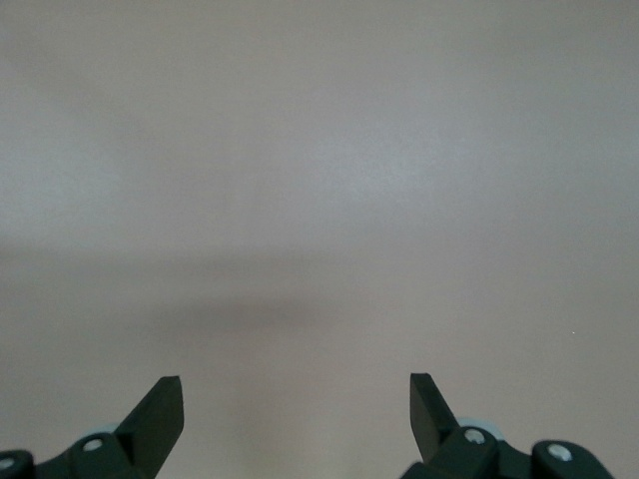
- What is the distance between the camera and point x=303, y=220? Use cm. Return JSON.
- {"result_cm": 63.8}
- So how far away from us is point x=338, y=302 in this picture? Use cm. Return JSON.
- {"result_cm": 65.3}
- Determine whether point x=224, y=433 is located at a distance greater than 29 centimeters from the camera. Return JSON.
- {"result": true}
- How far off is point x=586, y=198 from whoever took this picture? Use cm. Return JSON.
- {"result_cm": 62.0}
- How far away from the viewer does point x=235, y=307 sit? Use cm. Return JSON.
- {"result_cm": 65.7}
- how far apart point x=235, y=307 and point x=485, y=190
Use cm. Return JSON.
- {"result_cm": 45.8}
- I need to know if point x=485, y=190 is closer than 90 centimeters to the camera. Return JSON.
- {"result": true}
